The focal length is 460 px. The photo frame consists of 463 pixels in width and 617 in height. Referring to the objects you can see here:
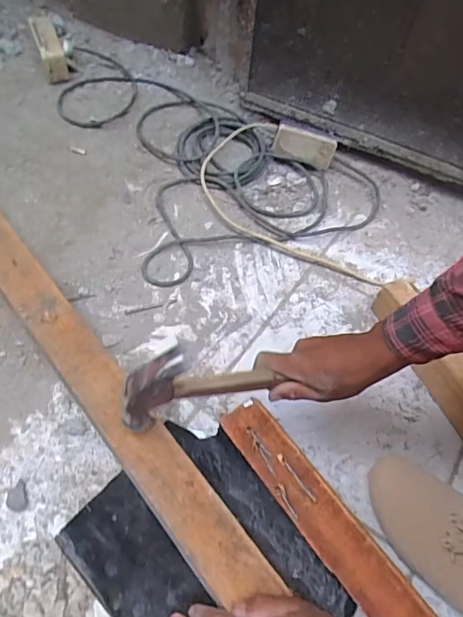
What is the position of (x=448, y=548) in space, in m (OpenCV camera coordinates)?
(0.222, 0.246, 0.476)

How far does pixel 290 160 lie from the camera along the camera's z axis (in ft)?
2.850

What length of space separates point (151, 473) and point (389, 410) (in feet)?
1.064

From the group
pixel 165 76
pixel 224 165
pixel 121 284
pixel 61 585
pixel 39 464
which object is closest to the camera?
pixel 61 585

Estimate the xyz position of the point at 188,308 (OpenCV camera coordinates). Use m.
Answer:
(-0.065, -0.001, 0.687)

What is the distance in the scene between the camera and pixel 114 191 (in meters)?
0.785

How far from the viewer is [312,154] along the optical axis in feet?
2.787

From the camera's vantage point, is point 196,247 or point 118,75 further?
point 118,75

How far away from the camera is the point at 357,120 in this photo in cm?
84.3

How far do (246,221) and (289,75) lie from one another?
306mm

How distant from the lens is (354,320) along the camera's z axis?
27.43 inches

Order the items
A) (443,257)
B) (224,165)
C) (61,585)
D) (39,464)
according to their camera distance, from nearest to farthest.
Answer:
(61,585) → (39,464) → (443,257) → (224,165)

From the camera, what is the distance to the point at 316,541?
0.480m

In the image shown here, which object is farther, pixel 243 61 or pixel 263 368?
pixel 243 61

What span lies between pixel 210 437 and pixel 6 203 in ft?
1.613

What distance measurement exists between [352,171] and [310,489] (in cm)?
61.5

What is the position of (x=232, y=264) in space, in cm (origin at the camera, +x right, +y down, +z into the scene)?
(0.2, -7.1, 74.0)

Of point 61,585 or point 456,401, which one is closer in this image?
point 61,585

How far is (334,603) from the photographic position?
482mm

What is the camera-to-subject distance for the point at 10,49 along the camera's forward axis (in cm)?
100.9

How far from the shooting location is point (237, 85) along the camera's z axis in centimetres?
94.5

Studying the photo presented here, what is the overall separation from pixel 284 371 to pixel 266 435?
0.313ft

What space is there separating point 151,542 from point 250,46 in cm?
79.9
